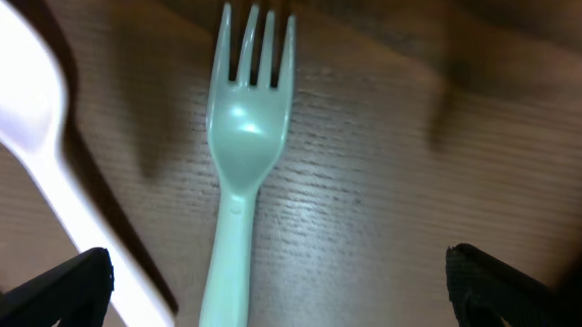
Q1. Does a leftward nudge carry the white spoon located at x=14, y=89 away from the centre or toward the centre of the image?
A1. Away from the centre.

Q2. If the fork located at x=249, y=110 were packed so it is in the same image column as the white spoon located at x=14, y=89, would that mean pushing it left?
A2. Yes.

